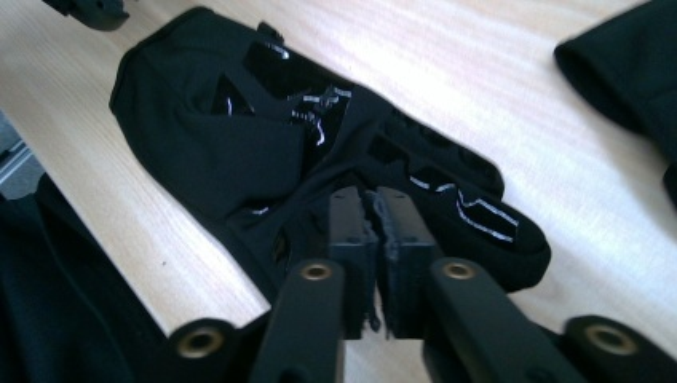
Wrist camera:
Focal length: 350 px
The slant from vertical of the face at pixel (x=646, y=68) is 87 degrees.
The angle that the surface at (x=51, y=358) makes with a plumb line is 52 degrees.
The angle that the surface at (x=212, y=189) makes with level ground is 15 degrees.
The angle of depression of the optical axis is 67 degrees.
